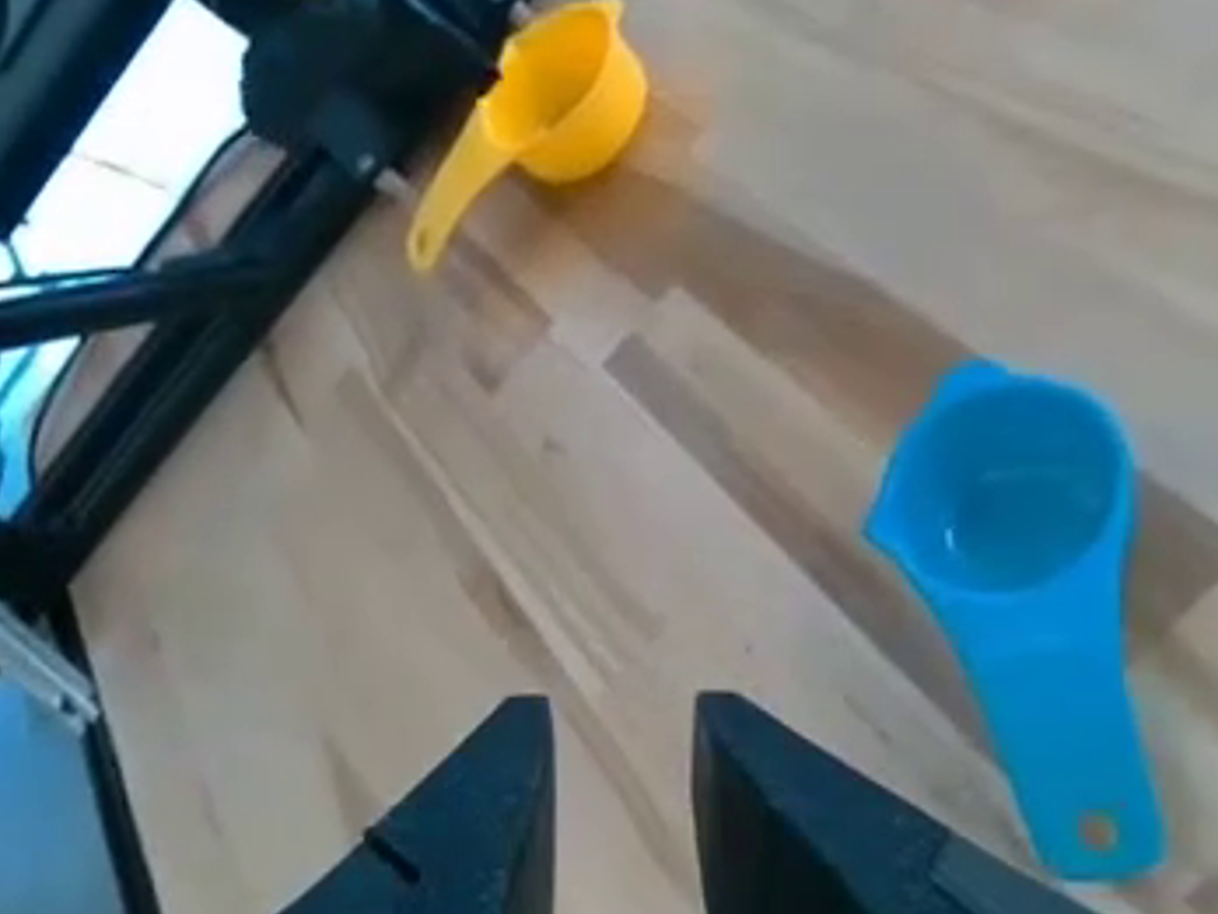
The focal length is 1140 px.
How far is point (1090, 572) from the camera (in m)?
0.28
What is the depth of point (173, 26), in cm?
89.0
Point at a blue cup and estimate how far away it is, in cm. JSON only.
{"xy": [999, 523], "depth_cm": 33.0}
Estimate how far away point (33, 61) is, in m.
0.89
